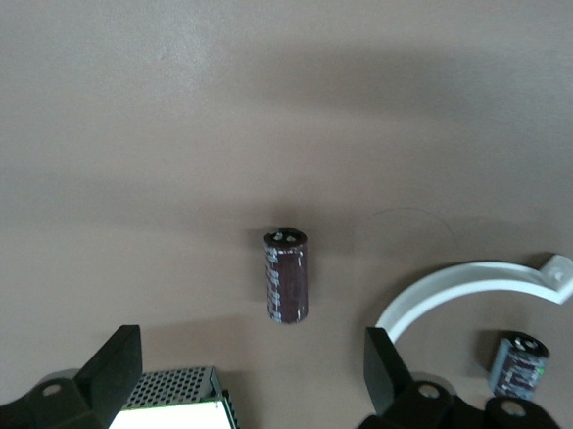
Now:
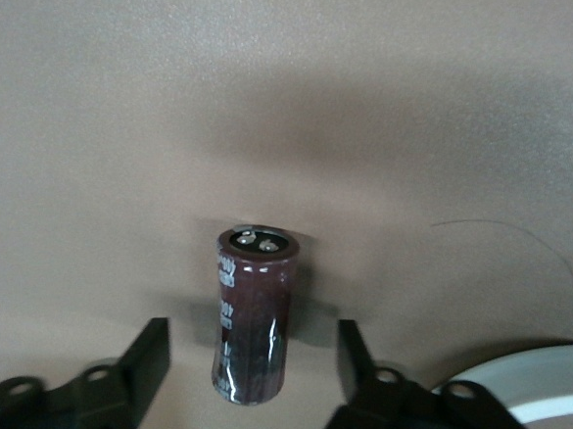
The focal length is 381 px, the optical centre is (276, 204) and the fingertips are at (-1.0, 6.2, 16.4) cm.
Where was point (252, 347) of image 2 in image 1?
[290, 293]
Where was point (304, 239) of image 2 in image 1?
[308, 232]
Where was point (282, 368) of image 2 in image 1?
[306, 302]
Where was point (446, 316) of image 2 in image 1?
[388, 262]
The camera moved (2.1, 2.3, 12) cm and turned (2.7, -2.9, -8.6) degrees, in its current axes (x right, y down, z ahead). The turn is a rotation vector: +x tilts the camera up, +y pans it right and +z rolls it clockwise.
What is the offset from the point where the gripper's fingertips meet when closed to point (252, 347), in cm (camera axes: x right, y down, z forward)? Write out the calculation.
Match in image 1: (290, 293)
Lens distortion: small
Corrected for the turn = (290, 293) rotated by (-2.7, 2.9, 8.6) degrees = (295, 315)
Shift in x = 295 - 252 = 43 px
Pixels from centre = 295 - 276 = 19 px
Depth = (focal length · move right - pixels from centre · move ahead) / shift = (381 · 2.1 - 19 · 12) / 43 = (800.1 - 228) / 43 = 572.1 / 43 = 13.3 cm
Right of the camera = (x - centre x) · depth / focal length = (252 - 276) · 13.3 / 381 = -0.8 cm
Down from the camera = (y - centre y) · depth / focal length = (347 - 204) · 13.3 / 381 = 5.0 cm
Offset = (right, down, depth) - fingertips = (-0.8, 5.0, 13.3) - (-1.0, 6.2, 16.4) = (0.2, -1.2, -3.1) cm
Between the fingers? maybe
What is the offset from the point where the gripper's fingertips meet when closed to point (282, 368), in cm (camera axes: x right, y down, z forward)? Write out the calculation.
Match in image 1: (306, 302)
Lens distortion: small
Corrected for the turn = (306, 302) rotated by (-2.7, 2.9, 8.6) degrees = (309, 327)
Shift in y = 327 - 368 = -41 px
Pixels from centre = 327 - 204 = 123 px
Depth = (focal length · move down - pixels from centre · move ahead) / shift = (381 · 2.3 - 123 · 12) / (-41) = (876.3 - 1476) / (-41) = -599.7 / (-41) = 14.6 cm
Right of the camera = (x - centre x) · depth / focal length = (282 - 276) · 14.6 / 381 = 0.2 cm
Down from the camera = (y - centre y) · depth / focal length = (368 - 204) · 14.6 / 381 = 6.3 cm
Offset = (right, down, depth) - fingertips = (0.2, 6.3, 14.6) - (-1.0, 6.2, 16.4) = (1.2, 0.1, -1.8) cm
Between the fingers? yes
